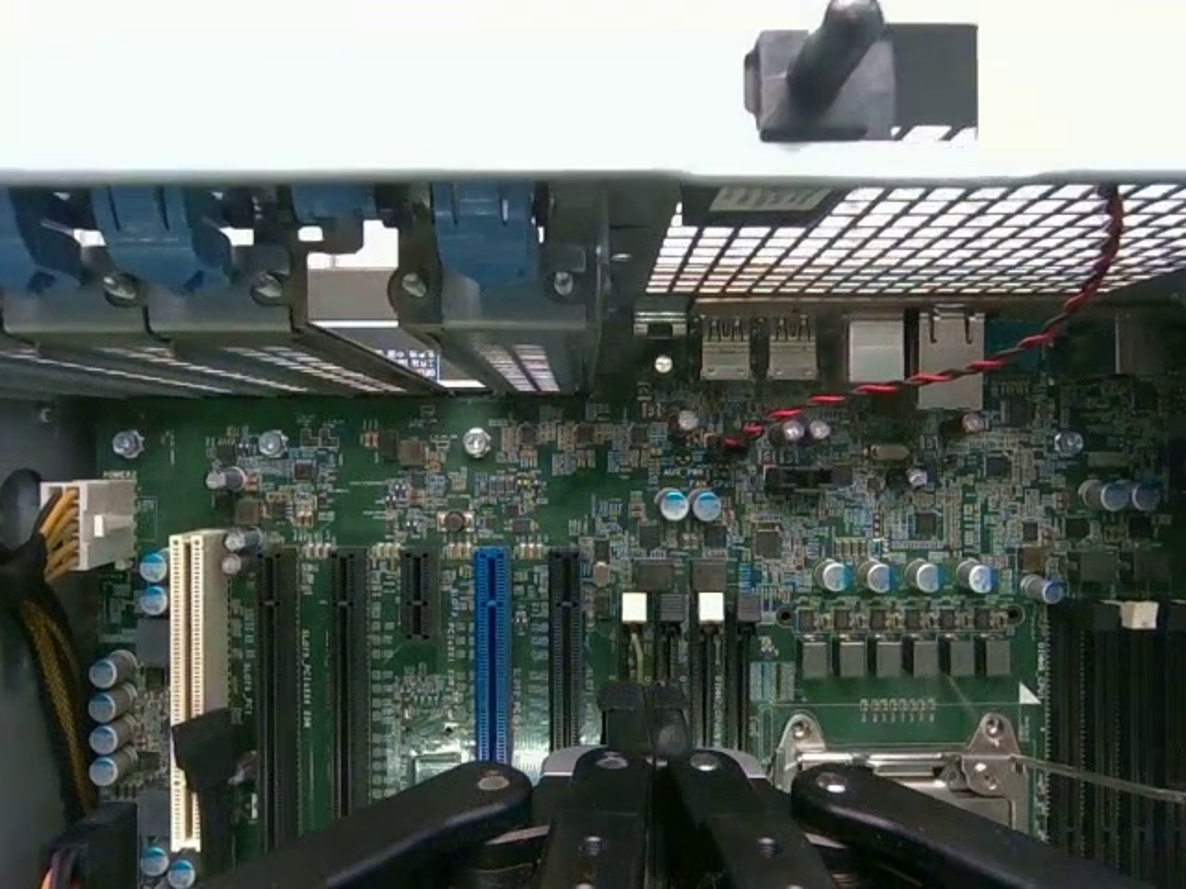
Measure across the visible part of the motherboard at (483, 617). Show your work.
Actual span ≈ 30.8 cm
Edge pixels: (102, 633), (1159, 591)
Apparent span = √((1159 - 102)² + (633 - 591)²) = 1058 px
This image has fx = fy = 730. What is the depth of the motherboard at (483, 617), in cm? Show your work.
Depth = focal length × actual span / apparent span = 730 × 30.8 / 1058 = 21.3 cm
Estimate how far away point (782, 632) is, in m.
0.211
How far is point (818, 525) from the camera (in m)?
0.211
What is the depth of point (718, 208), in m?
0.078
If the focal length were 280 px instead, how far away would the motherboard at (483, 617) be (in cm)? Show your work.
Depth = focal length × actual span / apparent span = 280 × 30.8 / 1058 = 8.2 cm
